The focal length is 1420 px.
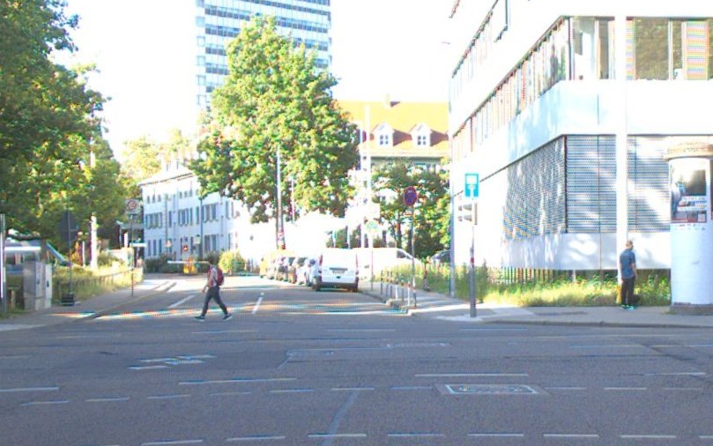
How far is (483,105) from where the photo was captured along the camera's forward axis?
2917 inches

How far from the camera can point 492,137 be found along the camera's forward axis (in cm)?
7164

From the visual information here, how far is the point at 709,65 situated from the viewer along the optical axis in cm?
5231

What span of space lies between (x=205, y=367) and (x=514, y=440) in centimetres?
945

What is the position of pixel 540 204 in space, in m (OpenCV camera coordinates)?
(6.88, -0.64, 53.03)

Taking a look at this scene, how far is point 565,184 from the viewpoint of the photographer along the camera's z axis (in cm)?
4703

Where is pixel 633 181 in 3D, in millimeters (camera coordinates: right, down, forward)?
(9165, -1336, 46670)

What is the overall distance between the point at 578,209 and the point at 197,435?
114ft

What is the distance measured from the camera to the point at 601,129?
46580mm

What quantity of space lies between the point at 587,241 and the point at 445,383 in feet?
98.9

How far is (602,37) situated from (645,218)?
8012mm

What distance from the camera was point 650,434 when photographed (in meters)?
12.5

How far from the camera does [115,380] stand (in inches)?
762

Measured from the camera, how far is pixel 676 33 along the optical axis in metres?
51.6

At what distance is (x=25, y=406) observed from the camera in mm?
16796

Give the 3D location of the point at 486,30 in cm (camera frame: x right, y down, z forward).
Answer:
(662, -929, 7196)
